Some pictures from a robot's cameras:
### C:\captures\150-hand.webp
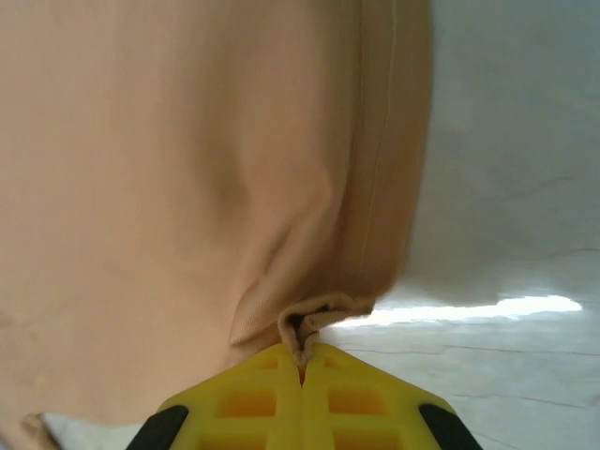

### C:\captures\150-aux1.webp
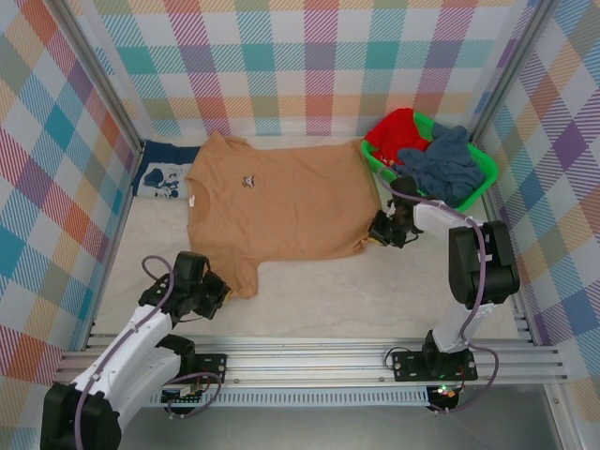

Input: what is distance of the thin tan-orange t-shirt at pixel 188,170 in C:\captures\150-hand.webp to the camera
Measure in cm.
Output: 11.2
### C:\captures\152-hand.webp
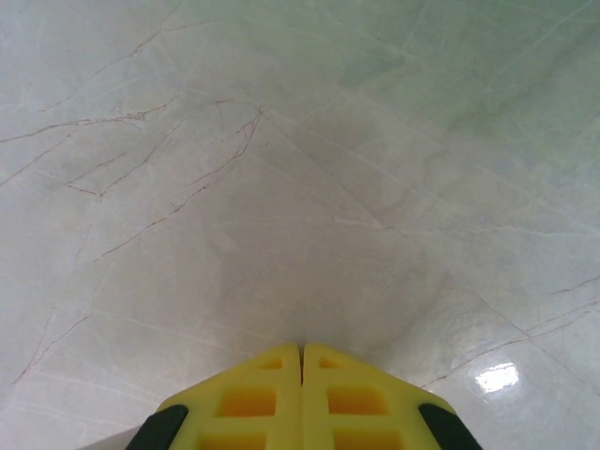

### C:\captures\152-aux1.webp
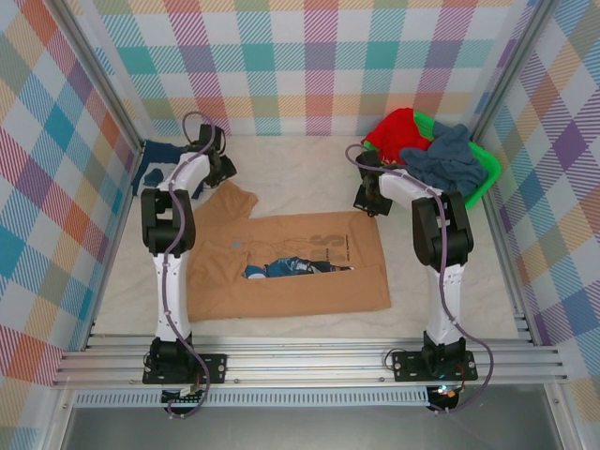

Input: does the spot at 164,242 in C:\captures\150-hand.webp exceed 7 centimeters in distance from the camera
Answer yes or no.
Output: Yes
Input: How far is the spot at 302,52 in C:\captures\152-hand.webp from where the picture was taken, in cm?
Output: 8.2
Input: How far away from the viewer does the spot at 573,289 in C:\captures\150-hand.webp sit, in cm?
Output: 8.2
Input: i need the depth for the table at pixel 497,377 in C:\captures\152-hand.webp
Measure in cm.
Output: 9.2
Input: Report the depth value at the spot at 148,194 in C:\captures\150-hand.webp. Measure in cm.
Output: 12.4
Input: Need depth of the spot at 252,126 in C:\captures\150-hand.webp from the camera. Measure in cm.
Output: 9.9
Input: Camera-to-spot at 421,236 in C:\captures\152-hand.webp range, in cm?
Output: 8.7
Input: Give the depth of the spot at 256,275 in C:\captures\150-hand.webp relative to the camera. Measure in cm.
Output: 11.5
